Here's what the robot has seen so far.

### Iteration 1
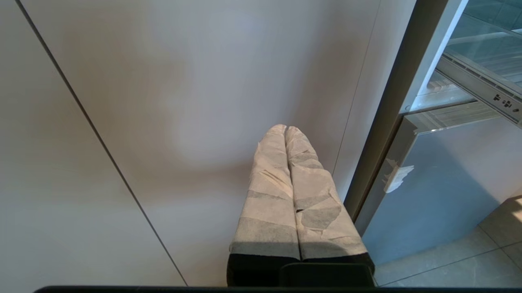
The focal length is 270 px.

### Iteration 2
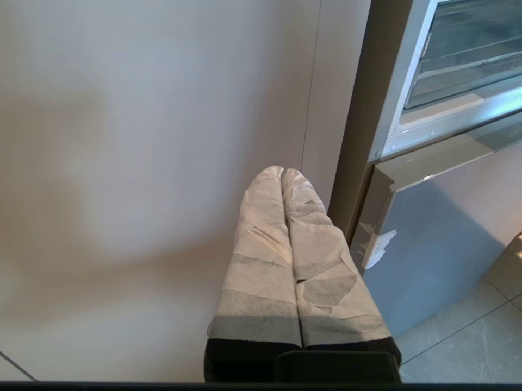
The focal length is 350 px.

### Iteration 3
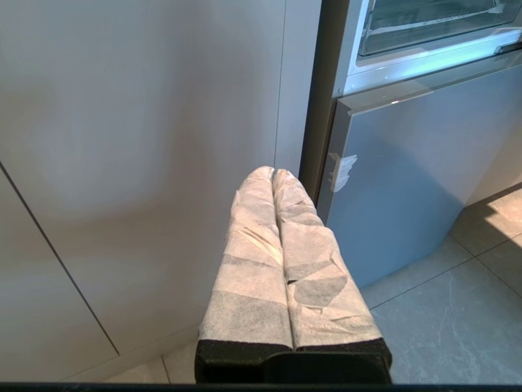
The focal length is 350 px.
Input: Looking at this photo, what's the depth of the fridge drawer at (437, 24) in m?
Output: 0.798
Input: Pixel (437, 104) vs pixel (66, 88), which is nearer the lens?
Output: pixel (66, 88)
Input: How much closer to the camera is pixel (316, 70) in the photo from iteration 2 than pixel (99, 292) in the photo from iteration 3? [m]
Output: 0.333
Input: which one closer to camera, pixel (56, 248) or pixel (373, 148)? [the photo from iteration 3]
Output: pixel (56, 248)
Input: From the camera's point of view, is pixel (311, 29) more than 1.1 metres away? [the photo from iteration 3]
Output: No
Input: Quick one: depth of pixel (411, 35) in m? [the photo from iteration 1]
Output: 0.467
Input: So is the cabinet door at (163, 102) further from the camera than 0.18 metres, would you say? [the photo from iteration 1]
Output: Yes
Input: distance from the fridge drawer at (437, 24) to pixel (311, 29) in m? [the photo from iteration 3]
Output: 0.381
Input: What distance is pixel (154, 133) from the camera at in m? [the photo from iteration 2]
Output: 0.349
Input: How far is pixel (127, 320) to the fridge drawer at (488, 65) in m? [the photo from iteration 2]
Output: 0.753
